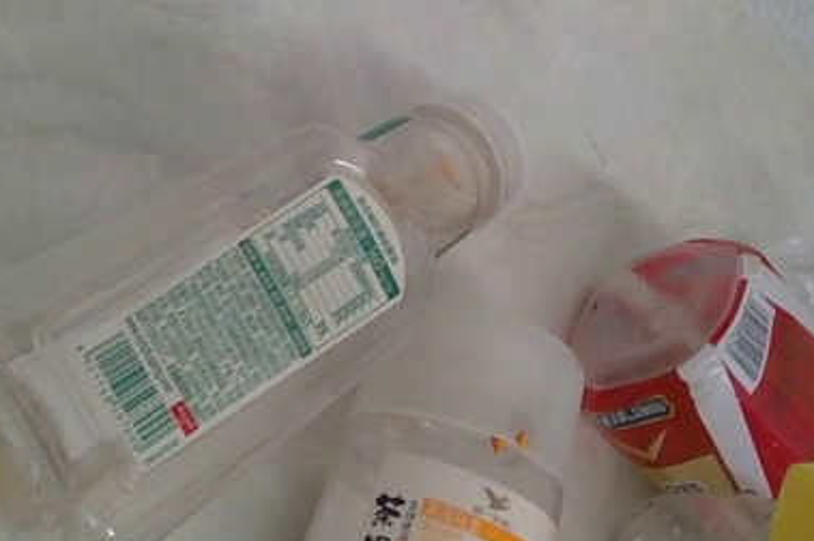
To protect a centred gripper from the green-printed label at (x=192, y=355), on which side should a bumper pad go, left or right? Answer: Left.
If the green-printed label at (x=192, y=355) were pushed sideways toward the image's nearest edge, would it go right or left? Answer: Left.
